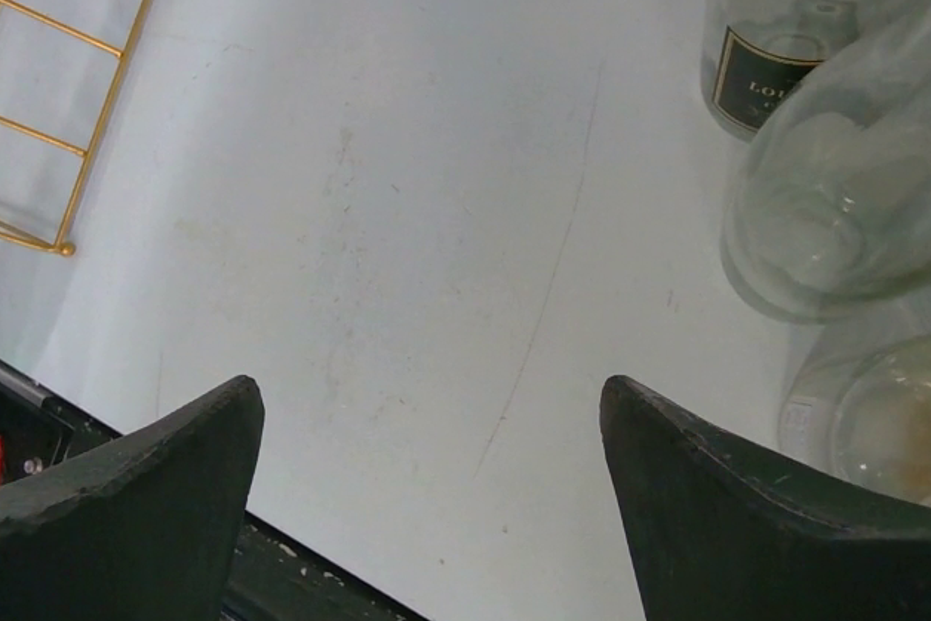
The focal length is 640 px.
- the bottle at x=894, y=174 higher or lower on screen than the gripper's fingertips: Higher
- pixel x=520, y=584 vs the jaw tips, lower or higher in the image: Lower
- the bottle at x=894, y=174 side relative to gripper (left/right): Right
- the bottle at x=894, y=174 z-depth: 7.0 inches
